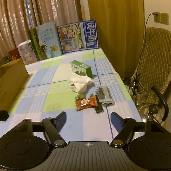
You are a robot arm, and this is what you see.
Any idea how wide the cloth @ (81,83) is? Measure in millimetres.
about 68 mm
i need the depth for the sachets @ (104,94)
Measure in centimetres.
about 32.0 cm
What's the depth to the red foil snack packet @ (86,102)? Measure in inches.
about 12.4 in
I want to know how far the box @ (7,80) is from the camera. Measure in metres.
about 0.353 m
